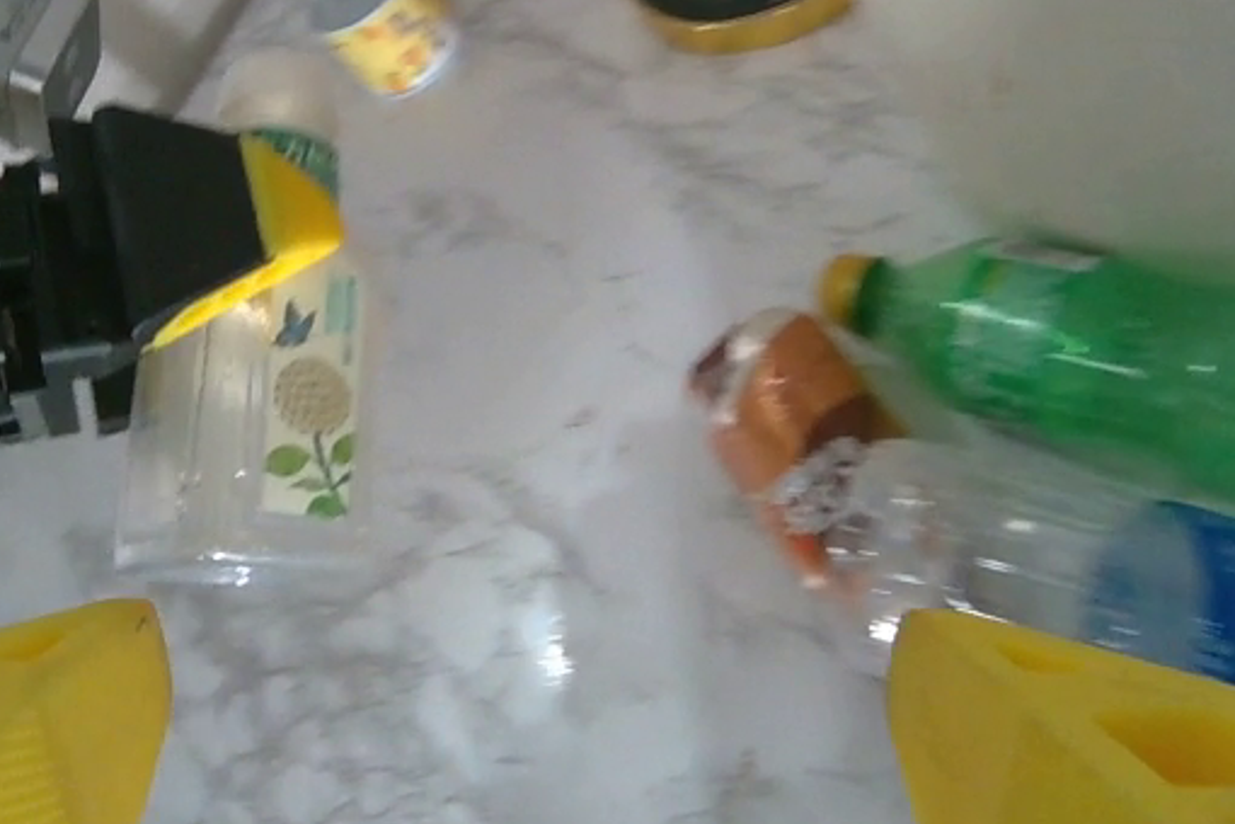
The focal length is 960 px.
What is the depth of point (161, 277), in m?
0.23
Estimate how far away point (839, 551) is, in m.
0.28
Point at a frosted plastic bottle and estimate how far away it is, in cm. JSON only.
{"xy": [245, 483], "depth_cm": 24.4}
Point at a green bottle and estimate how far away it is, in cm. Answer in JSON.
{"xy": [1090, 352], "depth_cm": 27.8}
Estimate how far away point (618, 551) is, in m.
0.38
